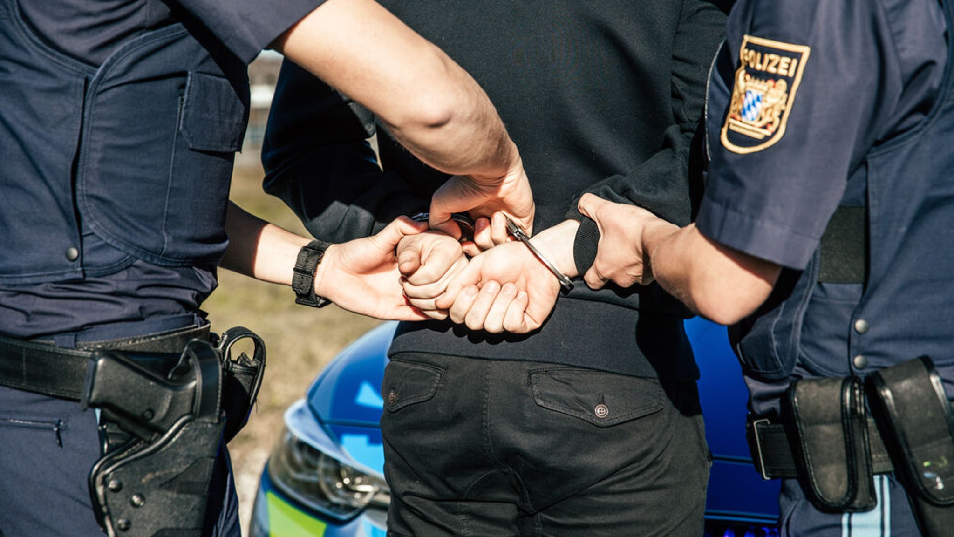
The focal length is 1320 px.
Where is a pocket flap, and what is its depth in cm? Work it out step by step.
Pixel: (596, 395)
Opposite edges: (532, 386), (662, 403)
Span in the image = sqrt((662 - 532)^2 + (403 - 386)^2) = 131 px
True span ≈ 13.8 cm
Depth = focal length * true span / span in the image = 1320 * 13.8 / 131 = 139.1 cm
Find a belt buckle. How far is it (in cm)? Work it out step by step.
Pixel: (759, 446)
Opposite edges: (757, 420), (763, 479)
Span in the image = sqrt((763 - 757)^2 + (479 - 420)^2) = 59 px
True span ≈ 5.9 cm
Depth = focal length * true span / span in the image = 1320 * 5.9 / 59 = 132.0 cm
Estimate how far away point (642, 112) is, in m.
1.455
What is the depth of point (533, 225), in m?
1.525
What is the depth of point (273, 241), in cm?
161.5
